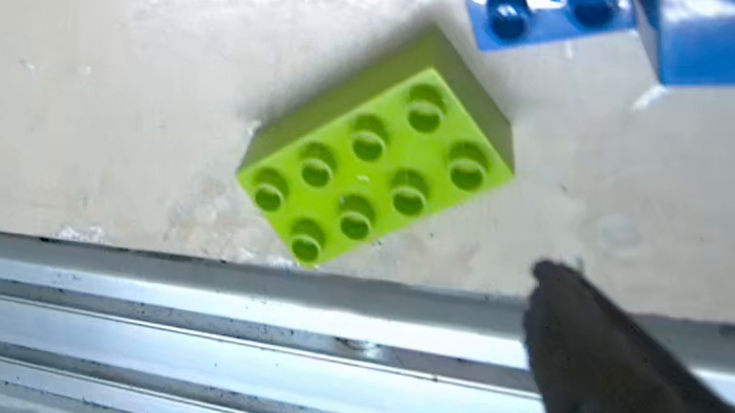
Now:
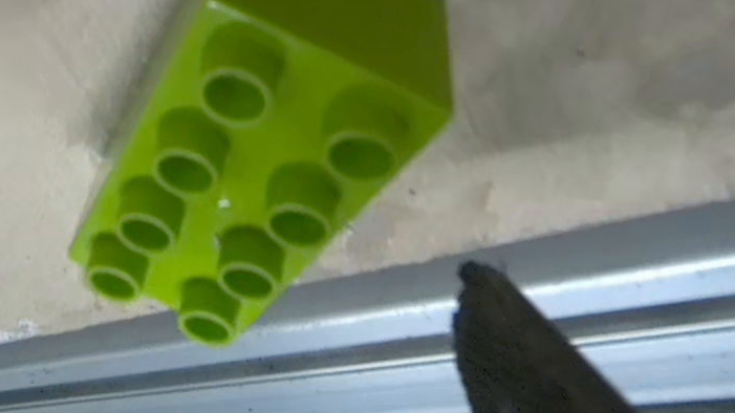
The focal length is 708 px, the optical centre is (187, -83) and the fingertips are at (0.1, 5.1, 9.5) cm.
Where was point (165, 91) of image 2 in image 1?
[375, 103]
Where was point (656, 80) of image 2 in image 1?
[594, 220]
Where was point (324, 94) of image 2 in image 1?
[453, 140]
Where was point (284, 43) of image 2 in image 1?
[452, 105]
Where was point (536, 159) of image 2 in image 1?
[511, 241]
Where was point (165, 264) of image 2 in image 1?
[307, 197]
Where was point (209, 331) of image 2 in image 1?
[303, 251]
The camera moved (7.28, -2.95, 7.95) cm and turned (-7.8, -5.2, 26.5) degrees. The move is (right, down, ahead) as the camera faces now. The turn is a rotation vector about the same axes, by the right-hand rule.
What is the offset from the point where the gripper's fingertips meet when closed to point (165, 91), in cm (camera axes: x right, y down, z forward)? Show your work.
In image 1: (375, 103)
Lens distortion: small
Corrected for the turn = (375, 103) rotated by (7.8, 5.2, -26.5) degrees = (483, -108)
Disparity in x = 483 - 165 = 318 px
Pixels from centre = 483 - 187 = 296 px
Depth = (focal length * move right - pixels from centre * move ahead) / disparity = (708 * 7.28 - 296 * 7.95) / 318 = (5154.24 - 2353.2) / 318 = 2801.04 / 318 = 8.8 cm
Right of the camera ≈ -0.3 cm
Down from the camera ≈ 2.0 cm
From the fingertips = (right, down, depth) - fingertips = (-0.3, 2.0, 8.8) - (0.1, 5.1, 9.5) = (-0.4, -3.1, -0.7) cm
Would the fingertips close on that exact spot? no
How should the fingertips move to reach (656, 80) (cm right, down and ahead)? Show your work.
In image 1: (594, 220)
Lens distortion: small, but non-square pixels can throw off triangulation
Depth by eye ≈ 9.4 cm
Right of the camera ≈ 6.2 cm
Down from the camera ≈ 2.0 cm
From the fingertips = (right, down, depth) - fingertips = (6.2, 2.0, 9.4) - (0.1, 5.1, 9.5) = (6.1, -3.1, -0.1) cm
Would the fingertips close on that exact spot? no
